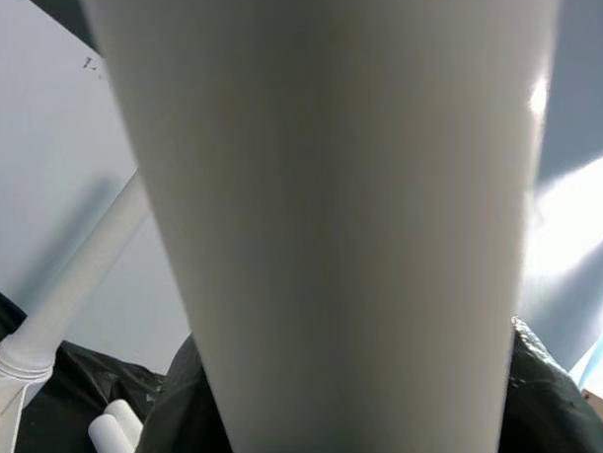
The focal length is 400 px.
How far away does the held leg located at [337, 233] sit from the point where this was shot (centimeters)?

4.8 cm

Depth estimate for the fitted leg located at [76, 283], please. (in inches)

15.7 in

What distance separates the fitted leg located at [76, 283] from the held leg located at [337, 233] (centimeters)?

42.2 cm

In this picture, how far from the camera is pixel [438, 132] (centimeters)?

4.3 cm

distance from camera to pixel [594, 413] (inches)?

2.4 in

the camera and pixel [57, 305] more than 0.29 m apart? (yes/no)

yes

